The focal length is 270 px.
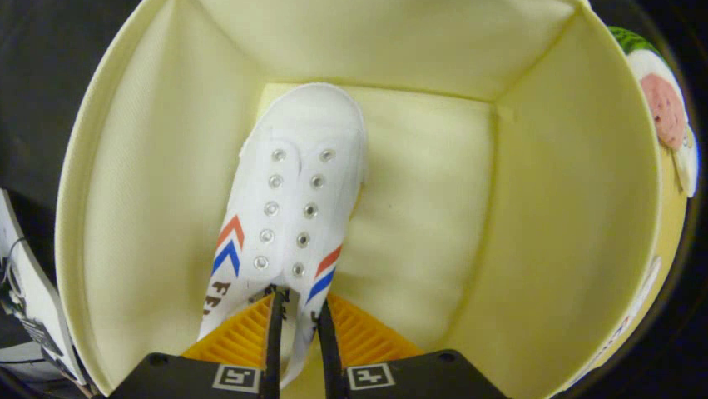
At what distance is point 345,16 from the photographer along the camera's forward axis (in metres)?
0.107

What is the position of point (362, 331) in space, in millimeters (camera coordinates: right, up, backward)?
(6, -67, -105)

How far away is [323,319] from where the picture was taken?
0.392ft

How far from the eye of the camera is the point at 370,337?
0.100 meters

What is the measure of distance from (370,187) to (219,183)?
0.104 meters

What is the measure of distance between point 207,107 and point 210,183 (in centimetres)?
5.6

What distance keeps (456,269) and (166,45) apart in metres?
0.241

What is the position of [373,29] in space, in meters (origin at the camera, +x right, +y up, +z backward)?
(0.016, 0.105, -0.118)

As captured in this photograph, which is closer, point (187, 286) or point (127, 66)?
point (127, 66)

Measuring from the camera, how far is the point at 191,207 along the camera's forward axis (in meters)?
0.137

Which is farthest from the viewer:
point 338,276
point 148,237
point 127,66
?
point 338,276

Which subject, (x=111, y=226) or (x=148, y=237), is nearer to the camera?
(x=111, y=226)

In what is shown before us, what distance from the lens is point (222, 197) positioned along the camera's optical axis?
0.168 m

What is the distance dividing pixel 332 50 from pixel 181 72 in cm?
9.1

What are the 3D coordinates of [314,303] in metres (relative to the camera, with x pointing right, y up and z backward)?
(-0.018, -0.062, -0.129)

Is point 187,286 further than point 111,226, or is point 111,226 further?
point 187,286

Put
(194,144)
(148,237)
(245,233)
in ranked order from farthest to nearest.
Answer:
(245,233) > (194,144) > (148,237)

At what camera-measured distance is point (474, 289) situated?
0.184 metres

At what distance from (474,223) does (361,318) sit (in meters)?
0.120

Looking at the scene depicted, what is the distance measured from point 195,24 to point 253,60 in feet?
0.212

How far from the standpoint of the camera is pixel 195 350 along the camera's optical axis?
73 millimetres

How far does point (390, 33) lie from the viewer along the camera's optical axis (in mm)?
121

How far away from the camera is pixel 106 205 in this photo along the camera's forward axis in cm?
7.4
